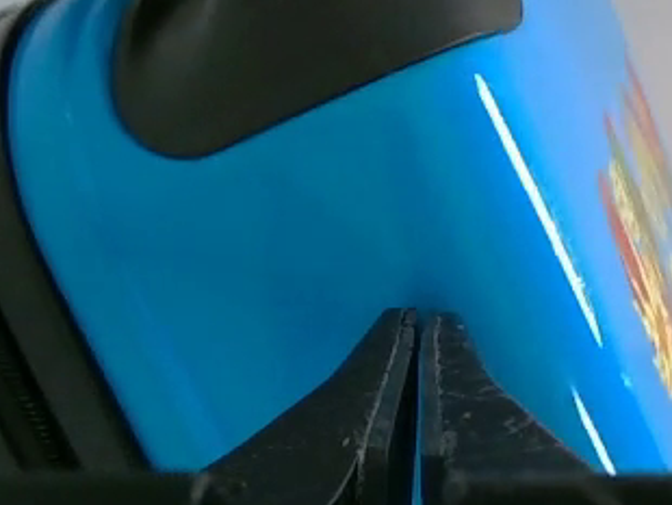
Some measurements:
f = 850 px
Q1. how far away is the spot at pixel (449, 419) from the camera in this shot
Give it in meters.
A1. 0.092 meters

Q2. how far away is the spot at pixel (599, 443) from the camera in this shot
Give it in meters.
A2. 0.151 meters

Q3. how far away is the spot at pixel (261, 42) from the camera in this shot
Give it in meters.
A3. 0.164 meters

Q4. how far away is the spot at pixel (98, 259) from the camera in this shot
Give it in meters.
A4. 0.177 meters

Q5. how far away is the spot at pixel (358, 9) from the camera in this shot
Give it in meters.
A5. 0.158 meters

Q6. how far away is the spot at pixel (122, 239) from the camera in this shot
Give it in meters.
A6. 0.175 meters

